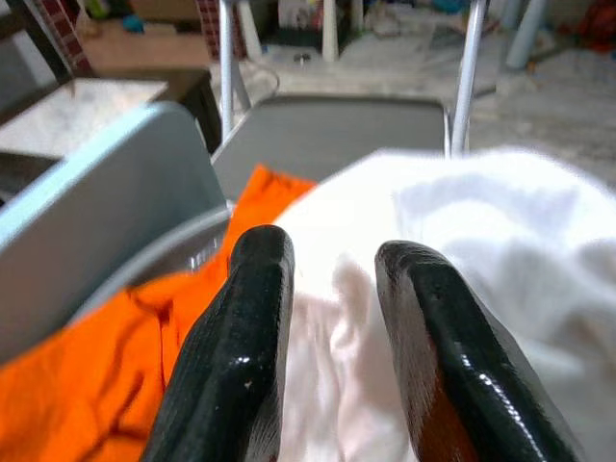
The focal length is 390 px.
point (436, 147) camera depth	24.2 inches
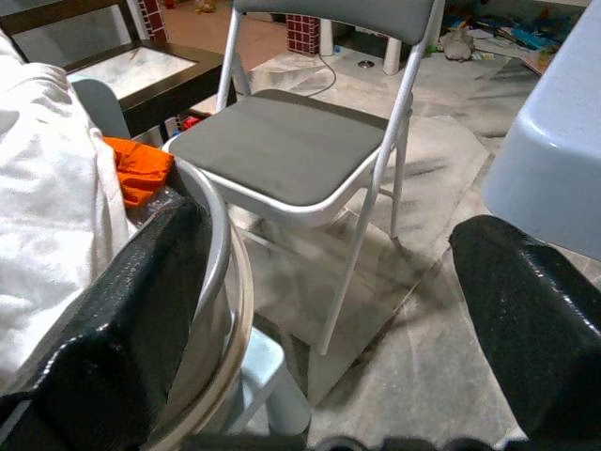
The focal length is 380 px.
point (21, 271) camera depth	10.8 inches
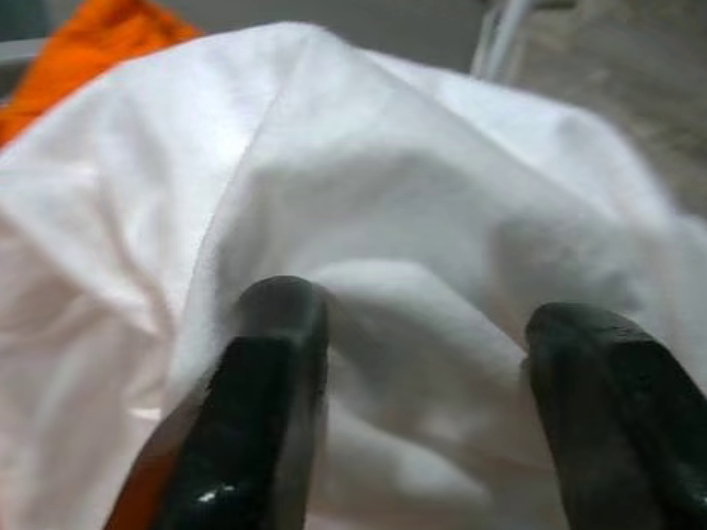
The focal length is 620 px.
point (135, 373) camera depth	5.3 inches
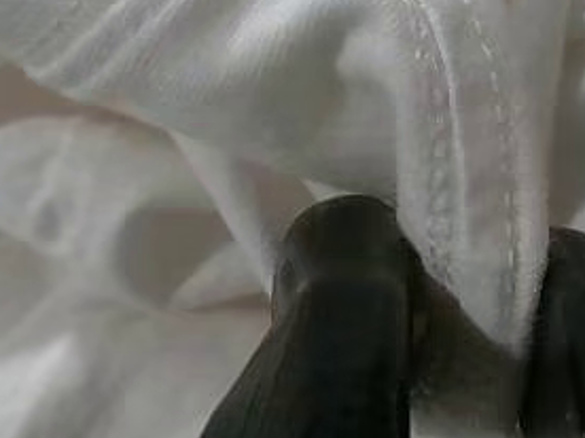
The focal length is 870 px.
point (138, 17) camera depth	3.5 inches
